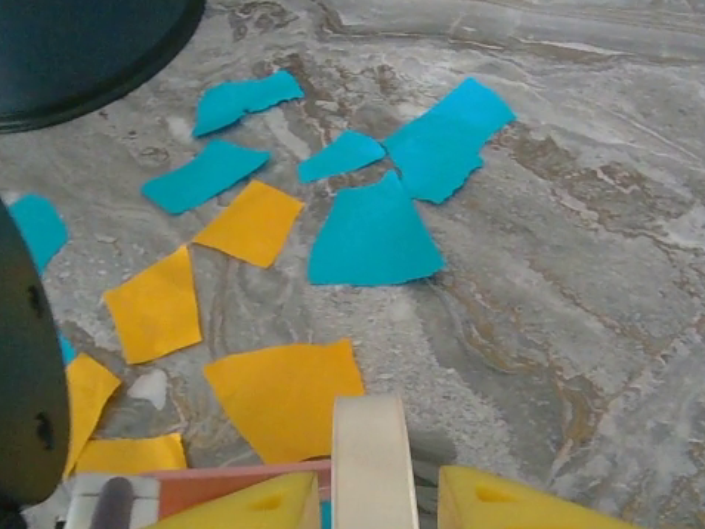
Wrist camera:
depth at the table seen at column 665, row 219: 11 inches
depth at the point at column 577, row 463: 9 inches
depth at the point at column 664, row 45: 14 inches
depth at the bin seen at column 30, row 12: 14 inches
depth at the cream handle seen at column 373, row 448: 4 inches
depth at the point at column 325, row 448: 10 inches
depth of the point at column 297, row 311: 12 inches
